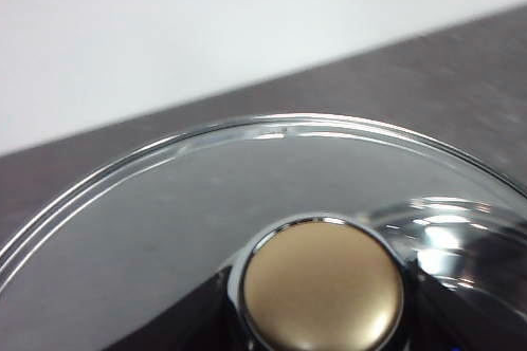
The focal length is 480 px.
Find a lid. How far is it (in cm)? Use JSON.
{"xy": [320, 218], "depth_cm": 11.4}
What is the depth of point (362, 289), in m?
0.10
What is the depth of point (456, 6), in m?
0.83
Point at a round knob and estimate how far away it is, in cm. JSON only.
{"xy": [323, 288], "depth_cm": 10.4}
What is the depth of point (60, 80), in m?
0.68
